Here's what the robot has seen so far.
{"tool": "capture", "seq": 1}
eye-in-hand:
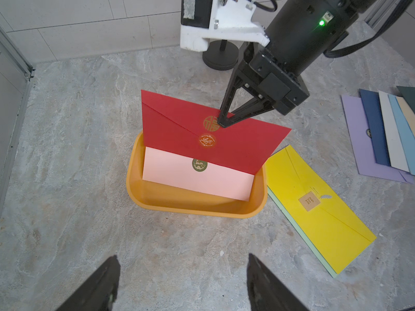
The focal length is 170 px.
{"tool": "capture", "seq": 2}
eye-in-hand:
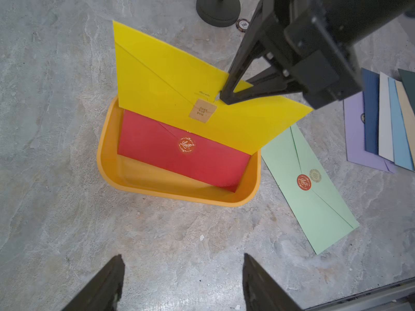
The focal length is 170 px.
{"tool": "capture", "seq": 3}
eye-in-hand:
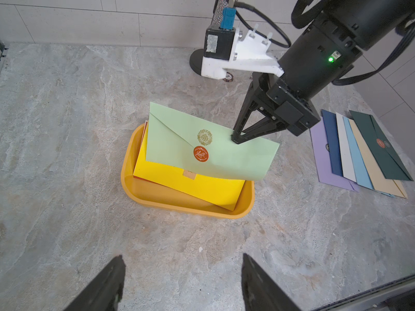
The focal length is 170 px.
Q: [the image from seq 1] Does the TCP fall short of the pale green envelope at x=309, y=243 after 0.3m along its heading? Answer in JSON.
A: {"value": false}
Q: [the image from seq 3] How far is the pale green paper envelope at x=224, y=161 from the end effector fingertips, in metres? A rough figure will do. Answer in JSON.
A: {"value_m": 0.22}
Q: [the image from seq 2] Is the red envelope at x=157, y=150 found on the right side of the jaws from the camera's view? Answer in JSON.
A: {"value": false}
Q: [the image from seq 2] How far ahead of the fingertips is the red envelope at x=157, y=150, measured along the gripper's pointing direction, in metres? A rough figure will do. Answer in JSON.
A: {"value_m": 0.20}
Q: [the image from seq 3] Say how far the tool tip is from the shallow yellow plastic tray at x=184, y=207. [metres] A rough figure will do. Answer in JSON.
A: {"value_m": 0.22}
